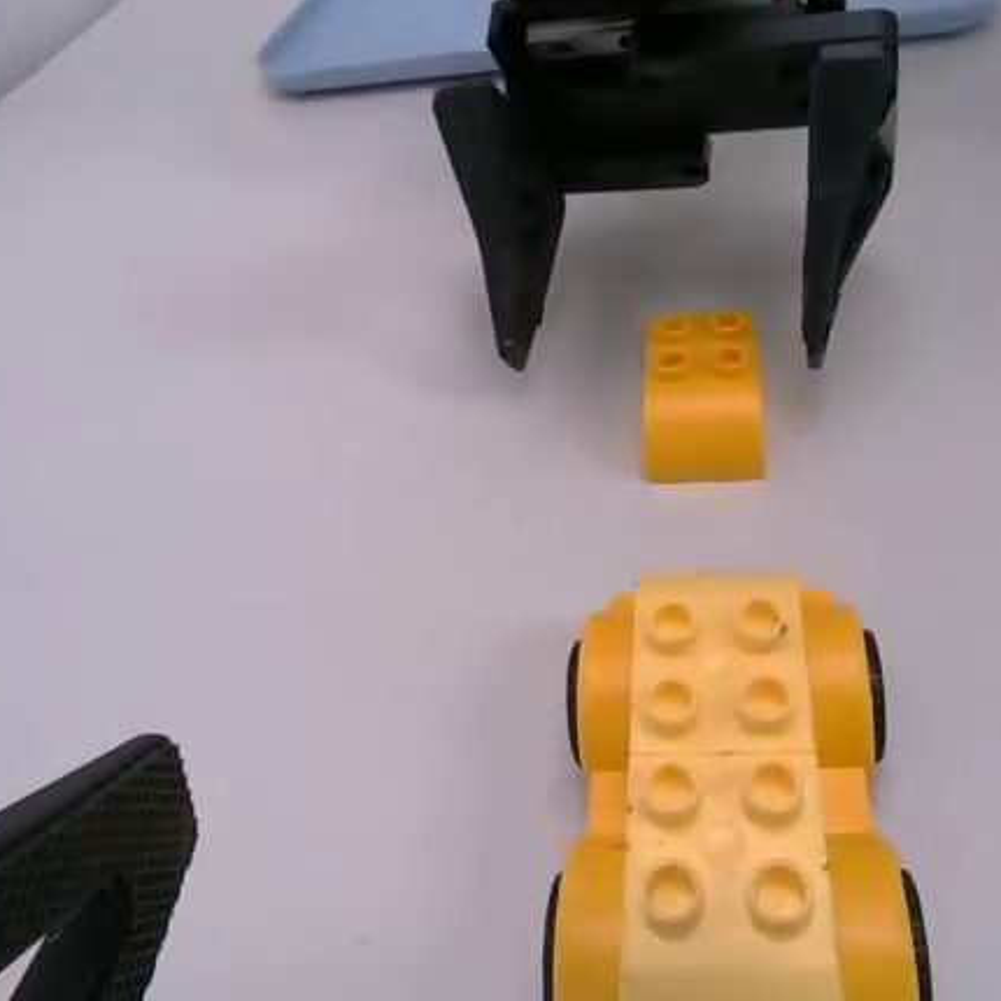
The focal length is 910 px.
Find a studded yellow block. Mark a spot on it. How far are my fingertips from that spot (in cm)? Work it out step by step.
Where the fingertips would meet: at (627, 781), depth ~ 9.5 cm
Studded yellow block: at (704, 371), depth ~ 24.4 cm
Ahead = object depth - fingertip depth = 24.4 - 9.5 = 14.9 cm
Right of the fingertips ~ 2.1 cm
Down from the fingertips ~ -5.6 cm
Straight-line distance = sqrt(ahead**2 + right**2 + down**2) = sqrt(14.9**2 + 2.1**2 + (-5.6)**2) = 16.1 cm
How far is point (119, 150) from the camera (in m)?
0.452
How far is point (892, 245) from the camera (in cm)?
31.4
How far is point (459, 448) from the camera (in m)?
0.268
